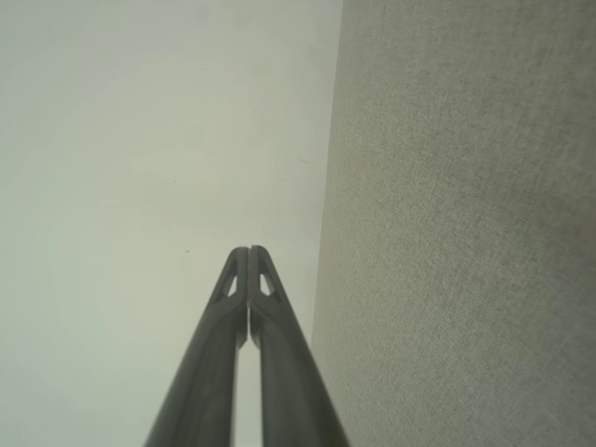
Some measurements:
(1) Which is further off, the surface at (436,341) or the surface at (579,206)?
Solution: The surface at (436,341).
(2) I need the actual distance from the surface at (432,251) to the surface at (543,97), not the on-screen one. In mm, please.
Solution: Best guess: 97 millimeters.
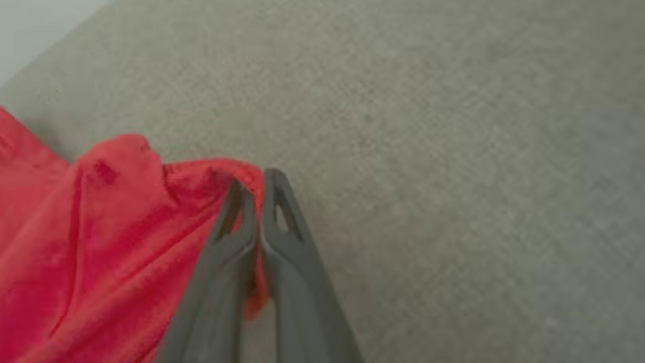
(3) Which is further off, the surface at (464,349) or the surface at (406,111)?
Solution: The surface at (406,111).
(4) I need the actual distance from the surface at (464,349) to the surface at (463,331), not the on-screen one. In mm, please.
Solution: Best guess: 5 millimeters.
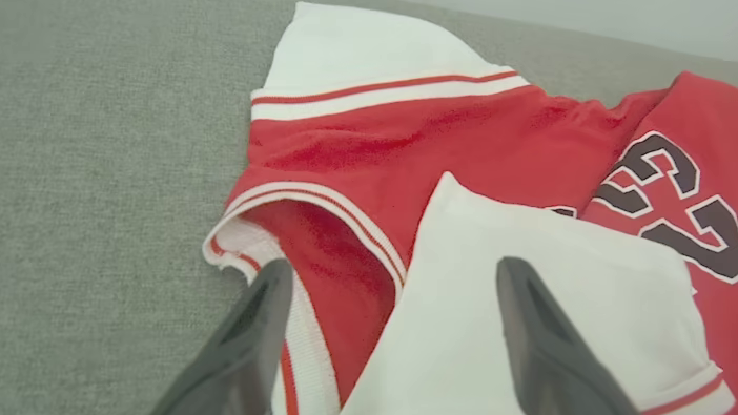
(5) Which is further off, the surface at (480,25) or the surface at (473,63)?
Solution: The surface at (480,25).
(6) I need the actual distance from the surface at (82,246) to the surface at (480,25), not the on-screen one. In mm, please.
Solution: Best guess: 316 millimeters.
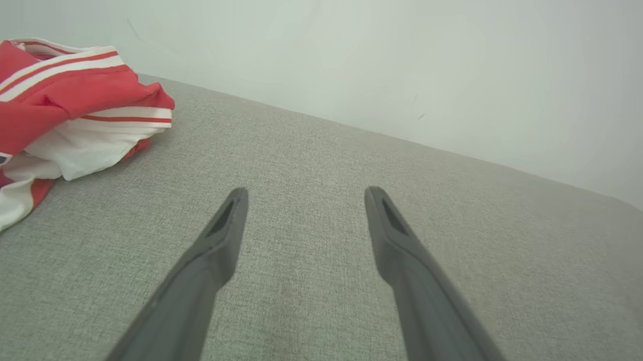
(7) Which is further off, the surface at (210,96) or the surface at (408,86)?
Solution: The surface at (408,86).
(8) I need the actual distance from the surface at (210,96) to the surface at (408,86), not the on-screen one. In mm, please.
Solution: Best guess: 386 millimeters.
